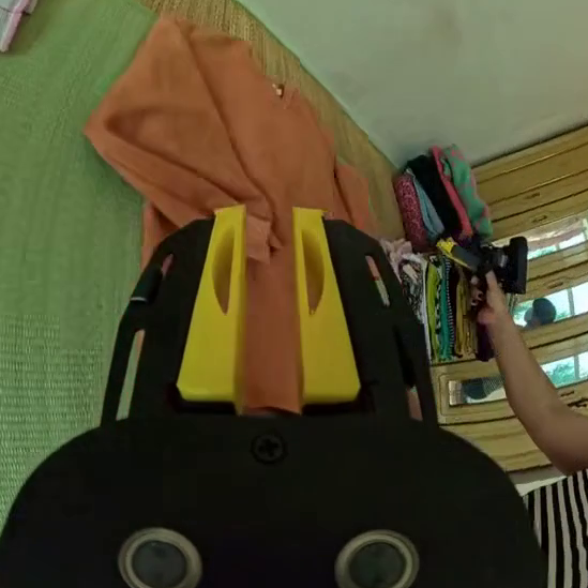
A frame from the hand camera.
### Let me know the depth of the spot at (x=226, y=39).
The depth is 596 mm.

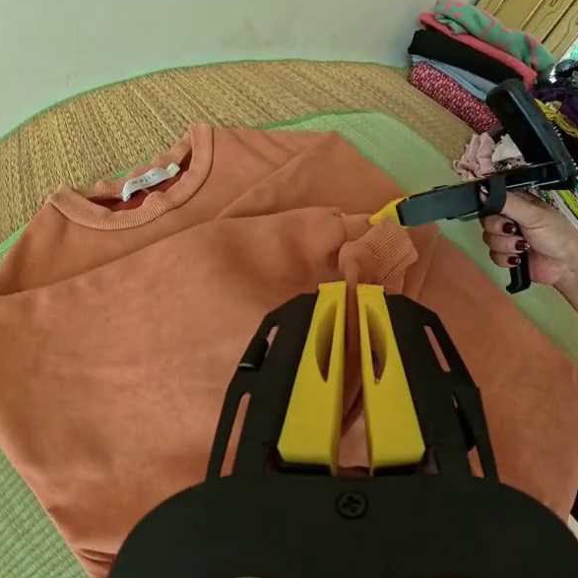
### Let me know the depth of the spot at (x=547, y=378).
The depth is 350 mm.

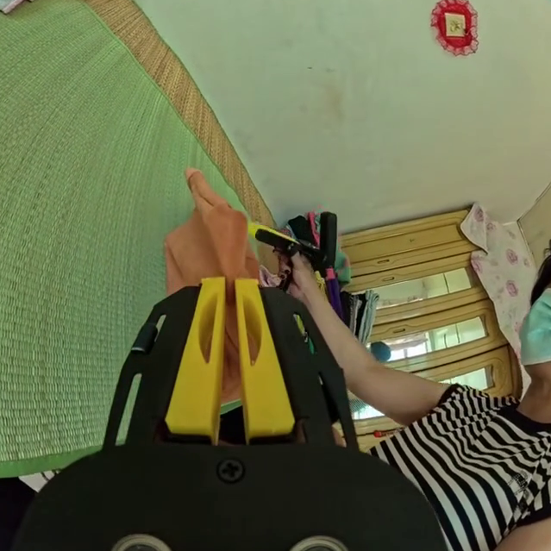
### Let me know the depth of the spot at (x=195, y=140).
The depth is 867 mm.

